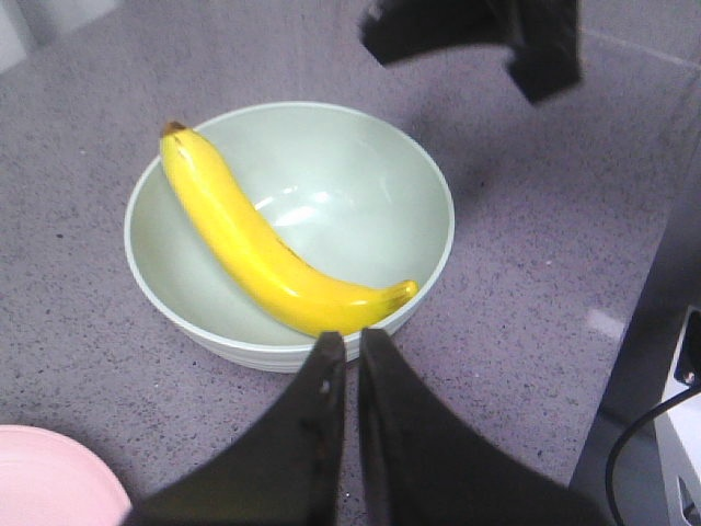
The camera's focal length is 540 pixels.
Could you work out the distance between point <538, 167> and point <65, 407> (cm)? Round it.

roughly 42 centimetres

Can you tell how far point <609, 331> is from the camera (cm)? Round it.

roughly 39 centimetres

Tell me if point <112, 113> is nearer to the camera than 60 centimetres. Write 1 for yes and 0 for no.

1

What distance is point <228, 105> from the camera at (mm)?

roughly 529 millimetres

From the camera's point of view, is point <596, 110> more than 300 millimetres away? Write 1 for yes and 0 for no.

1

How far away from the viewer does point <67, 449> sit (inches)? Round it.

roughly 12 inches

